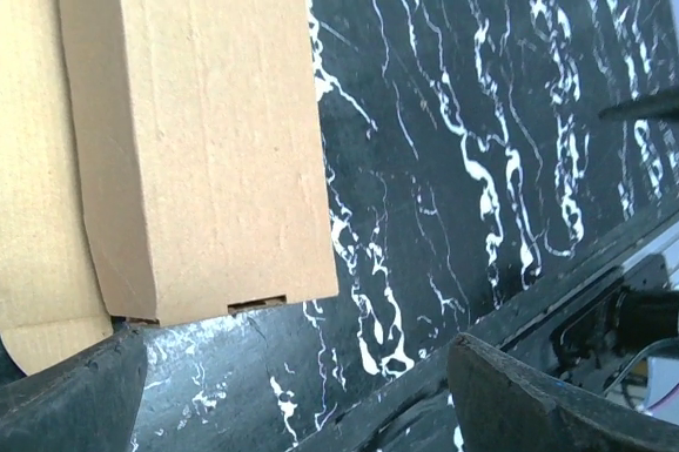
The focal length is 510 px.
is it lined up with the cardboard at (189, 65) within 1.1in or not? No.
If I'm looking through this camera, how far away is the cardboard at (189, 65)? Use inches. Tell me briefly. 8.1in, roughly.
